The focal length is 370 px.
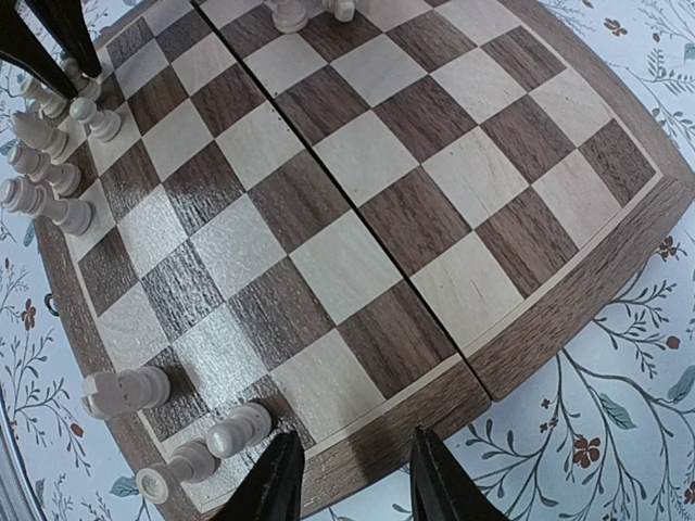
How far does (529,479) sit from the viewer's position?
5.05 inches

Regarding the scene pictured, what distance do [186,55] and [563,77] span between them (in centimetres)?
18.0

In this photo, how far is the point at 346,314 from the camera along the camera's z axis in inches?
4.91

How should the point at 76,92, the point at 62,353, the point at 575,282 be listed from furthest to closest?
1. the point at 62,353
2. the point at 76,92
3. the point at 575,282

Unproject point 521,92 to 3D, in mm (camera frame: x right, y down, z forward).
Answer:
(72, -69, 132)

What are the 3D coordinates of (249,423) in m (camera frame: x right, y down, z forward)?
(-0.033, 0.055, 0.111)

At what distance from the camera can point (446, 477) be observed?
0.068 meters

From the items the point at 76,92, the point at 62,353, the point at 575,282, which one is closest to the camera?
the point at 575,282

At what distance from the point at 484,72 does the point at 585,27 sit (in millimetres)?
109

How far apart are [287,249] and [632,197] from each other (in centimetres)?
14.0

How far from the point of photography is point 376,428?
0.117 m

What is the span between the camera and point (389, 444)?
0.115 metres

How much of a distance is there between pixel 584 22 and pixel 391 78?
0.483 feet

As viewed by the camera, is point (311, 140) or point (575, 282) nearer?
point (575, 282)

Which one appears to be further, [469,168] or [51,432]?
[51,432]

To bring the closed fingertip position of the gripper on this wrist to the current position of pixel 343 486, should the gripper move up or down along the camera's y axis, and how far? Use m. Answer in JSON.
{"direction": "down", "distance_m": 0.029}

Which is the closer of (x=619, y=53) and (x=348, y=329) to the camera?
(x=348, y=329)

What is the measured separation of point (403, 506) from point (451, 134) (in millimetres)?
154

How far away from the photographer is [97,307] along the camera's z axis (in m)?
0.138

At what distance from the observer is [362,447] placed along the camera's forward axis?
0.116 metres

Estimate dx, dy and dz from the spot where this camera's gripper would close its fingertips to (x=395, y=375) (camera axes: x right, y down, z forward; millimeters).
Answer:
(14, -13, 26)

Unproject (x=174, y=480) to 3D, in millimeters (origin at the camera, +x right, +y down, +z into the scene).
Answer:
(-57, 72, 96)

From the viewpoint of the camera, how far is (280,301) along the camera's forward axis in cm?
12.8

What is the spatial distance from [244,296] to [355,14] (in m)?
0.136

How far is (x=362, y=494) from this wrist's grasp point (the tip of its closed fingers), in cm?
6.5

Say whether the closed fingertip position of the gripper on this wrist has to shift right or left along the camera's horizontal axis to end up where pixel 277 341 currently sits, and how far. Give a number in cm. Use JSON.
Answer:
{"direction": "left", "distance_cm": 2.7}

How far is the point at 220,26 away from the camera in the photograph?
156mm
